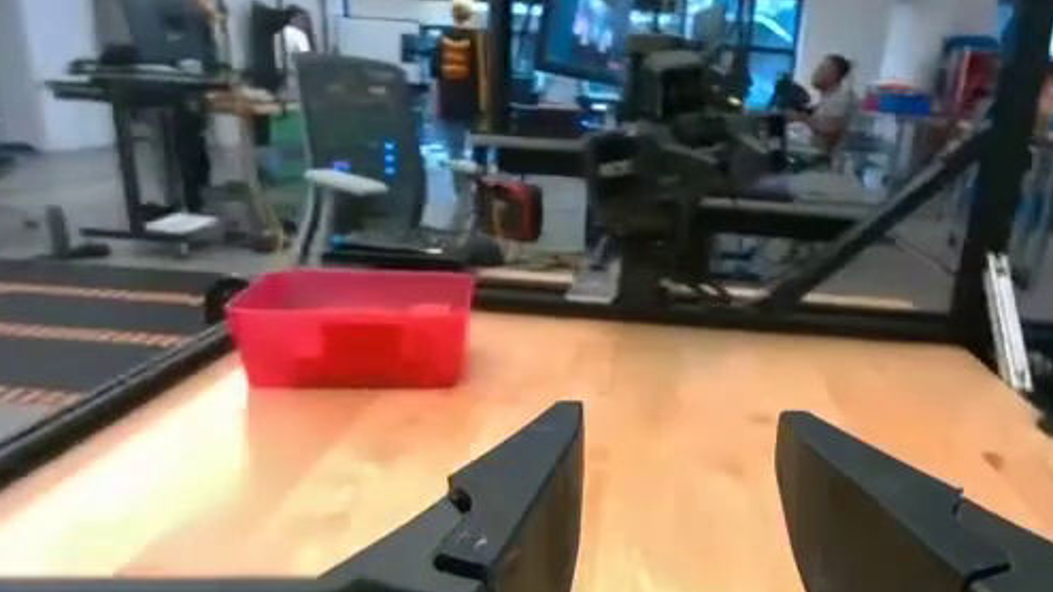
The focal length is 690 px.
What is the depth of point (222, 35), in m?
3.880
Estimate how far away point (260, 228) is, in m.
3.687
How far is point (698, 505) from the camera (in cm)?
47.3
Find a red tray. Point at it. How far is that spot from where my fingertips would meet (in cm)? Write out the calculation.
Where the fingertips would meet: at (692, 442), depth ~ 11.0 cm
Red tray: at (352, 331), depth ~ 58.0 cm
Ahead = object depth - fingertip depth = 58.0 - 11.0 = 47.0 cm
Right of the fingertips ~ -24.4 cm
Down from the fingertips ~ -1.1 cm
Distance = sqrt(ahead**2 + right**2 + down**2) = sqrt(47.0**2 + (-24.4)**2 + (-1.1)**2) = 53.0 cm
